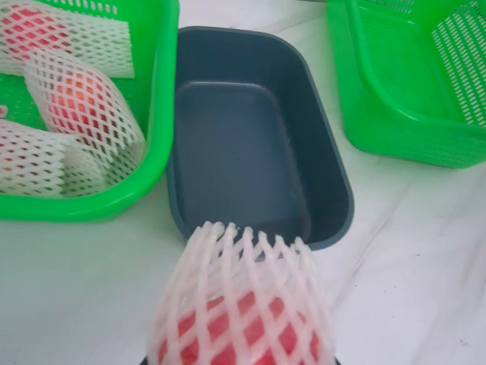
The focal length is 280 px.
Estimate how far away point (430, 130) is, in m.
0.274
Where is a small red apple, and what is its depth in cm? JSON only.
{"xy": [230, 362], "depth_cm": 6.5}
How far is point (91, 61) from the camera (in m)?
0.282
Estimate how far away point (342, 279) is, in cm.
28.9
